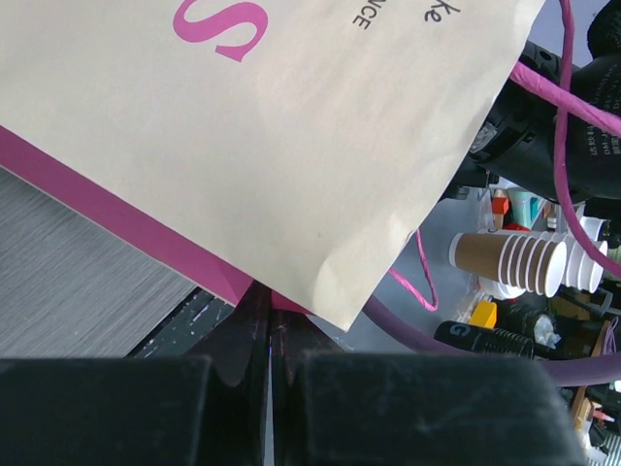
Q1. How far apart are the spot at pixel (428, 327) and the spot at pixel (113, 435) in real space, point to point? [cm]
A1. roughly 79.2 cm

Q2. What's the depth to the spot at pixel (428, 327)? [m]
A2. Roughly 0.772 m.

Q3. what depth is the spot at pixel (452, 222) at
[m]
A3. It's about 0.767 m away.

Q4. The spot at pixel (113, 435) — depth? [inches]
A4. Somewhere near 1.1 in.

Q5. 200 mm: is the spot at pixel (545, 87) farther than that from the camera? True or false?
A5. false

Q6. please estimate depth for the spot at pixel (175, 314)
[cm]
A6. The camera is 36.7 cm from the spot at pixel (175, 314).

